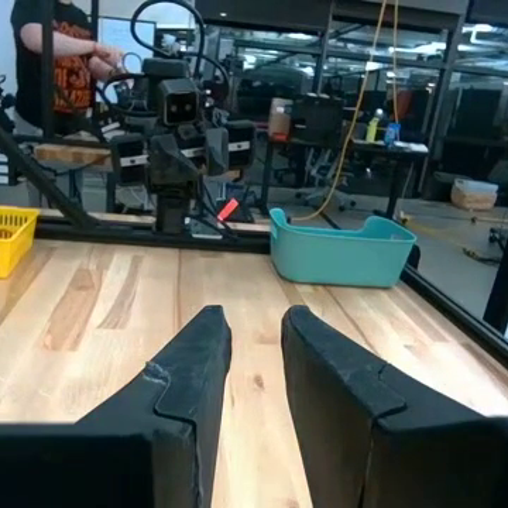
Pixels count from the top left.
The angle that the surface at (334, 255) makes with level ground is 81°.
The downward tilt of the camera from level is 19°.
